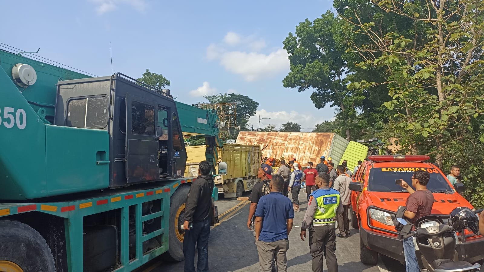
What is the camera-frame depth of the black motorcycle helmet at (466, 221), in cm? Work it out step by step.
Opposite edges: (448, 220), (478, 220)
Real span parallel to the image plane ≈ 30.9 cm
Span in pixels = 478 − 448 = 30 px
Focal length ≈ 320 px
Depth = focal length × real span / span in pixels = 320 × 30.9 / 30 = 329.6 cm
